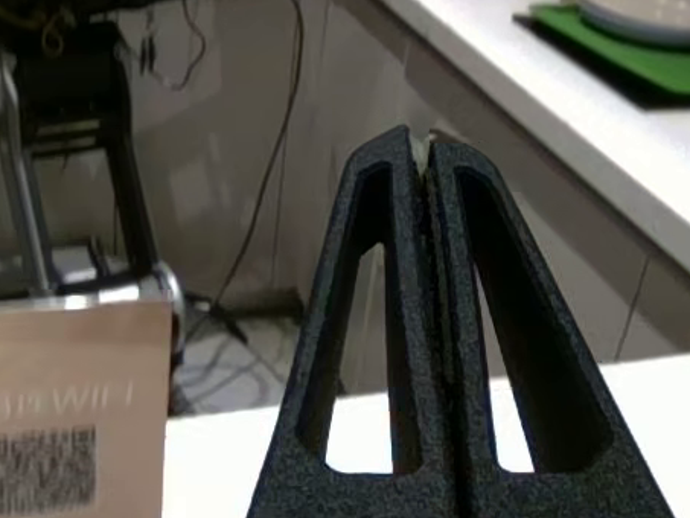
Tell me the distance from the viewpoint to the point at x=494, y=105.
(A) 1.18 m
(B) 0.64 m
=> (A)
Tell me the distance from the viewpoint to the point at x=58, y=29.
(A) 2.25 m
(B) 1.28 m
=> (B)
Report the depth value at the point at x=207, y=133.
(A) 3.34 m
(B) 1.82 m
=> (B)
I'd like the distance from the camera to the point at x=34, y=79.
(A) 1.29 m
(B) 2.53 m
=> (A)
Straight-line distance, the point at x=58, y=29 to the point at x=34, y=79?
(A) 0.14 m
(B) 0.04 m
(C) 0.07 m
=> (C)
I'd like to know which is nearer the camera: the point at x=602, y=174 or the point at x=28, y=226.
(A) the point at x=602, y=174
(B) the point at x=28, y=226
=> (A)
